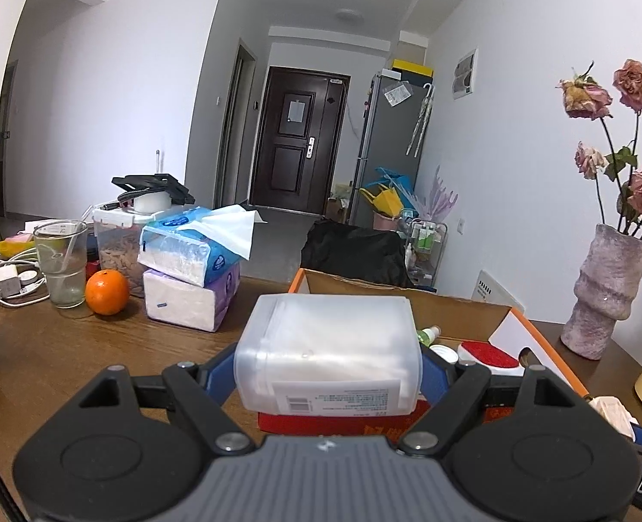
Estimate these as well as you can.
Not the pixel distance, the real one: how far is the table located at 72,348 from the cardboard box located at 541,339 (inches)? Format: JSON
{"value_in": 22.8}
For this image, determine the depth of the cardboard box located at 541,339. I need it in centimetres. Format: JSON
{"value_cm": 33.8}
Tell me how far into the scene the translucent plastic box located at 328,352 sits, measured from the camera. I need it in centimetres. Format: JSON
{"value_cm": 12.0}
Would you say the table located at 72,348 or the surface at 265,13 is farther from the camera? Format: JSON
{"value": "surface at 265,13"}
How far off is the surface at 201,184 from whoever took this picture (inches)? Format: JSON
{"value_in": 114.7}
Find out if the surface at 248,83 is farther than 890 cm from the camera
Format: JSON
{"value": false}
